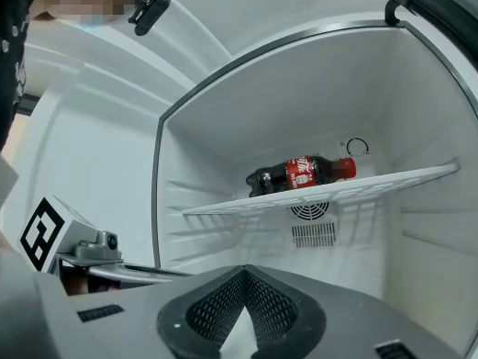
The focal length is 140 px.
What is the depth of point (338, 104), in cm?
17.6
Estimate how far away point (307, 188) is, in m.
0.121
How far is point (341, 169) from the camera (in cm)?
16.3
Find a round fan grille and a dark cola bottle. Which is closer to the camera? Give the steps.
Round fan grille: pixel (307, 213), depth ≈ 26.3 cm
Dark cola bottle: pixel (304, 172), depth ≈ 17.0 cm
Compare the depths: 17.0 < 26.3
Answer: dark cola bottle
